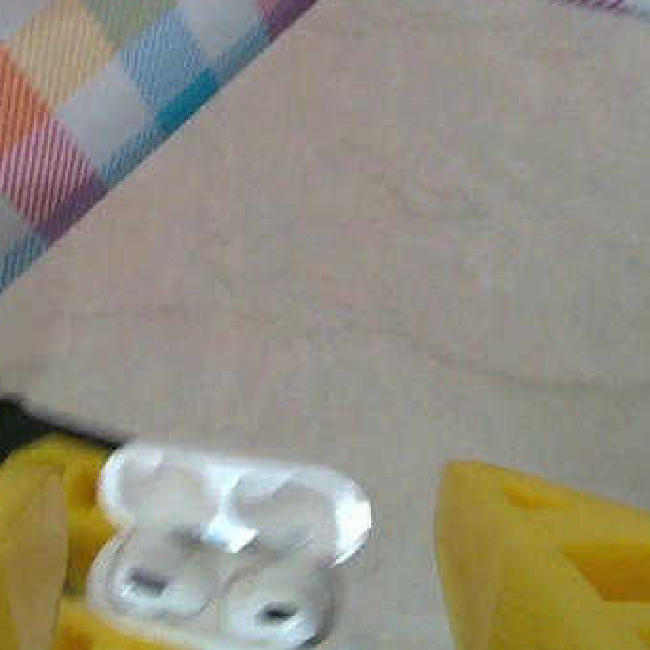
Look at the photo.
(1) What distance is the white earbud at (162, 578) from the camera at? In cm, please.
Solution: 15.8 centimetres
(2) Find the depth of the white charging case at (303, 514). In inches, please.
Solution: 6.3 inches
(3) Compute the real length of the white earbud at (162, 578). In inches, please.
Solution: 0.9 inches
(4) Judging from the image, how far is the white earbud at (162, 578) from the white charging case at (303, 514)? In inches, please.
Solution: 1.3 inches
